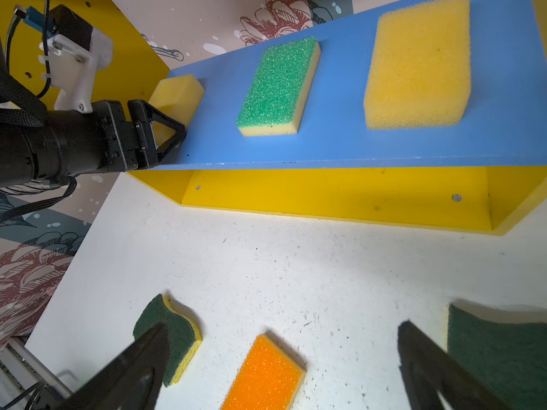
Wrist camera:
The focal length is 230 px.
If you swept your eyes up from the bottom edge of the picture, which of the coarse green-topped sponge located at (274, 104) or the orange-topped sponge located at (269, 378) would you come to first?
The orange-topped sponge.

Sliding a ruler held flat across the picture from its top edge downward, which of the orange-topped sponge located at (269, 378) or the coarse green-topped sponge located at (274, 104) does the ruler reach first?
The coarse green-topped sponge.

